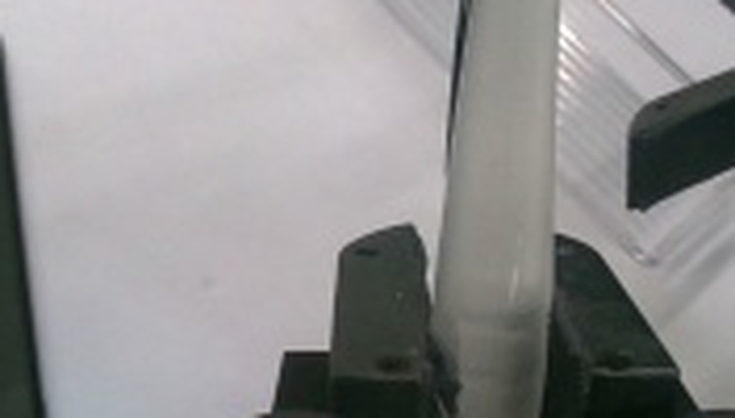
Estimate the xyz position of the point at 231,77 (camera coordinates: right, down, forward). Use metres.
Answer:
(-0.051, -0.048, 0.346)

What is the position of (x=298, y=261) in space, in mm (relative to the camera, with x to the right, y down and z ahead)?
(-23, 18, 306)

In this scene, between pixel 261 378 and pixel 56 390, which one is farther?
pixel 261 378

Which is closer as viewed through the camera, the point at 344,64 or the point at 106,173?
the point at 106,173

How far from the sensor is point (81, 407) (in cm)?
24.4

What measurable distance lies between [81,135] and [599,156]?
22.2cm

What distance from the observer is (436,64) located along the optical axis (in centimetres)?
39.9

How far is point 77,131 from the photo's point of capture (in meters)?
0.301

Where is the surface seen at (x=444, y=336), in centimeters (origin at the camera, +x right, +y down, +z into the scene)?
(0.7, 1.2, 8.1)

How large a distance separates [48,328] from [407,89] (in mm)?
185

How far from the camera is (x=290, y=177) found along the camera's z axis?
327 millimetres

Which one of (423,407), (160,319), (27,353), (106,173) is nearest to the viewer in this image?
(423,407)

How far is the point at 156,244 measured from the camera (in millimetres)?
287

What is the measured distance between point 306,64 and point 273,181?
0.212 ft

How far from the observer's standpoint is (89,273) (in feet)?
0.889

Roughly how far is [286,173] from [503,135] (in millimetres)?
242

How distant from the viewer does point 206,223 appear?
0.299 meters

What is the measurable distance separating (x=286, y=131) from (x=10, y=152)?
101 millimetres

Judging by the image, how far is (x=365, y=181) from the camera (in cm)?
34.1

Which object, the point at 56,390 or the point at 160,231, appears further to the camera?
the point at 160,231

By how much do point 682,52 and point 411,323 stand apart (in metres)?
0.447

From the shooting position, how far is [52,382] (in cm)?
24.5

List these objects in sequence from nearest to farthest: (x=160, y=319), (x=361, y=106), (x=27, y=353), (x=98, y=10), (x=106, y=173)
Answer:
(x=27, y=353) < (x=160, y=319) < (x=106, y=173) < (x=98, y=10) < (x=361, y=106)
